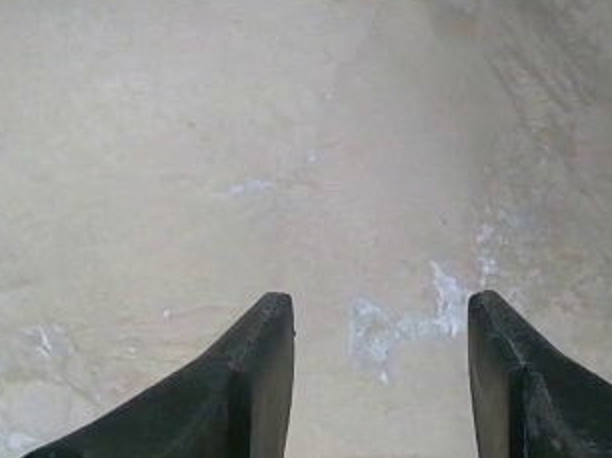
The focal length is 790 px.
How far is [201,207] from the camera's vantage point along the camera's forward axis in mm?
340

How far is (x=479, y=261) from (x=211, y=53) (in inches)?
5.86

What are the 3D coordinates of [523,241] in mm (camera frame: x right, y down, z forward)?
(97, 5, 345)

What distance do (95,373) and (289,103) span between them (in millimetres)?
139

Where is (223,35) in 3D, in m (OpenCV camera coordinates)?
(-0.036, -0.085, 0.350)

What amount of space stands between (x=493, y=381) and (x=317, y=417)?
0.230 m

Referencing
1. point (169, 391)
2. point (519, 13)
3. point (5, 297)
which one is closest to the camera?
point (169, 391)

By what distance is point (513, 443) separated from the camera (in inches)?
3.66

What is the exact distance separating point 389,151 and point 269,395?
0.242 meters

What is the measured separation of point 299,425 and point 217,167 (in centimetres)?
11.5

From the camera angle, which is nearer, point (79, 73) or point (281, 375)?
point (281, 375)

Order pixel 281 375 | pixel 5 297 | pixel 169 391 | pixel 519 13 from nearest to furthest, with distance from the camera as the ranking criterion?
pixel 169 391
pixel 281 375
pixel 5 297
pixel 519 13

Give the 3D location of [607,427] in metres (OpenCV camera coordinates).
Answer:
(0.032, 0.021, 0.081)

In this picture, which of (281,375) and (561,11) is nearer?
(281,375)

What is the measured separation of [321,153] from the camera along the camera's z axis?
0.345 meters

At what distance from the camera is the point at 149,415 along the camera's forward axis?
0.091 m

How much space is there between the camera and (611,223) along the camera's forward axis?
34.7 centimetres

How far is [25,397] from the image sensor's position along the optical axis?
0.328 metres

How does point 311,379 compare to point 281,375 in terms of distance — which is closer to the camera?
point 281,375

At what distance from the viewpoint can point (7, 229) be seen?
0.336 metres

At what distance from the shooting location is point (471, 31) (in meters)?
0.355

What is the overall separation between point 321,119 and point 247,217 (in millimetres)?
54

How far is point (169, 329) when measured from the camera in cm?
33.3
